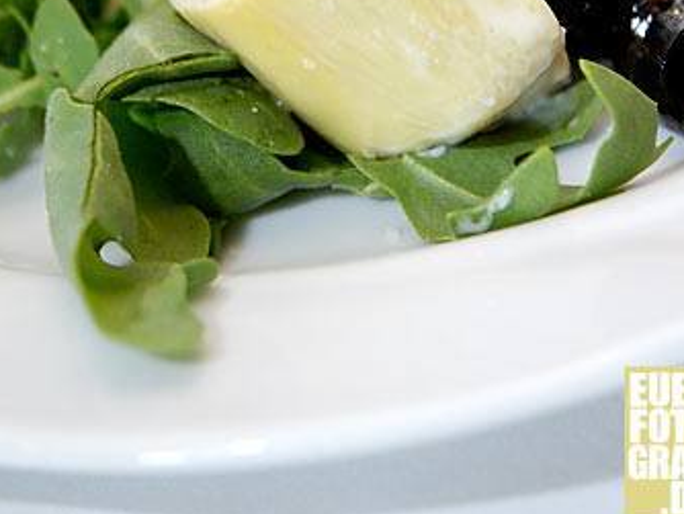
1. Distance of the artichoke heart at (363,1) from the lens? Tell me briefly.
The artichoke heart at (363,1) has a depth from the camera of 270 mm.
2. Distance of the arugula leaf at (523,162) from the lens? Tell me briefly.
The arugula leaf at (523,162) has a depth from the camera of 262 mm.
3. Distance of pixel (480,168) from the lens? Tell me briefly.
Pixel (480,168) has a depth from the camera of 271 mm.
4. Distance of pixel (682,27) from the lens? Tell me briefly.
Pixel (682,27) has a depth from the camera of 277 mm.
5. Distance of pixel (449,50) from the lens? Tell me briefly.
Pixel (449,50) has a depth from the camera of 270 mm.
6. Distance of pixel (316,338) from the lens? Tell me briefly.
Pixel (316,338) has a depth from the camera of 247 mm.
